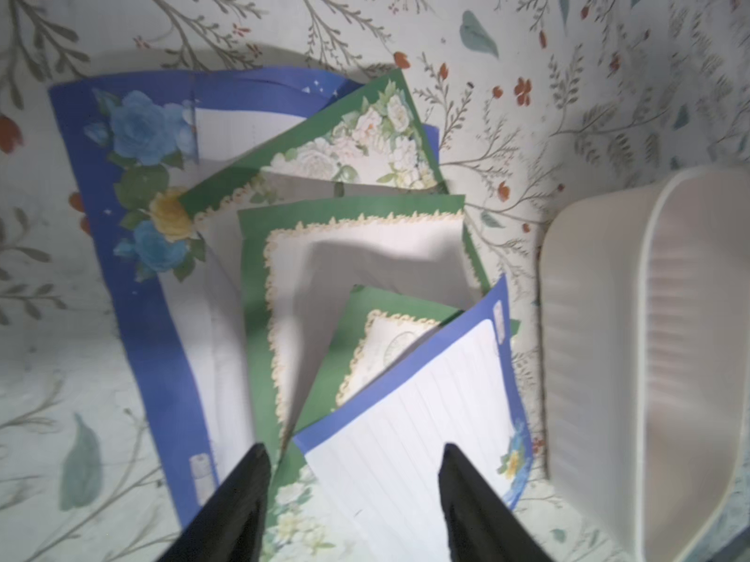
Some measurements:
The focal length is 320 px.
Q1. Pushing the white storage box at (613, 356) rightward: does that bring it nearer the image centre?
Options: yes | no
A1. no

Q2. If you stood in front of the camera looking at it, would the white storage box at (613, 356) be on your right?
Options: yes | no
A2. no

